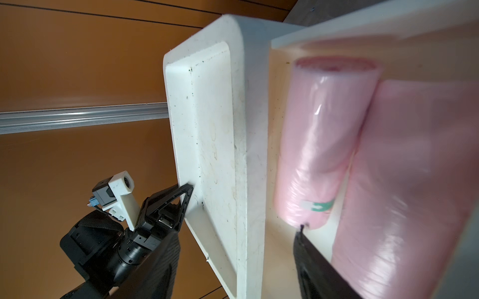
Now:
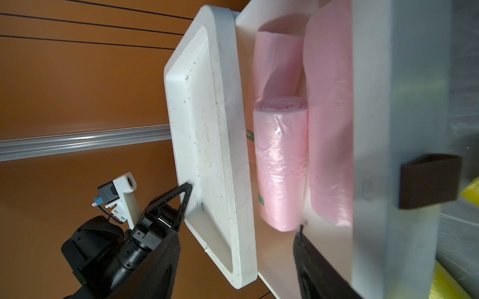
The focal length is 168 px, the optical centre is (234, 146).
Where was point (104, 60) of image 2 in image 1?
[92, 33]
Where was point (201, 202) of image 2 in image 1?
[202, 201]
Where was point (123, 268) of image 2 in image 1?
[124, 263]
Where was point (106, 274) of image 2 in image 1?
[108, 267]
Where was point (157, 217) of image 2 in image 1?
[158, 220]
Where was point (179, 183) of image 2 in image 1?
[180, 184]
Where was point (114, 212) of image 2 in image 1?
[112, 212]
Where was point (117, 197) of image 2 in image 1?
[115, 200]
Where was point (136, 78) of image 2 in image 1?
[131, 54]
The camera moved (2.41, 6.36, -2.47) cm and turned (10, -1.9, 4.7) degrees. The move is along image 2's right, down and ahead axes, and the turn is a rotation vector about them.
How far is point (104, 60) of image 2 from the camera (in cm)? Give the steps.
In image 1: (92, 33)
Lens distortion: small, but non-square pixels can throw off triangulation
Estimated depth ≈ 39.3 cm
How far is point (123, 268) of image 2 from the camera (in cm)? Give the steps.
In image 1: (124, 263)
Lens distortion: small, but non-square pixels can throw off triangulation
Estimated depth ≈ 28.4 cm
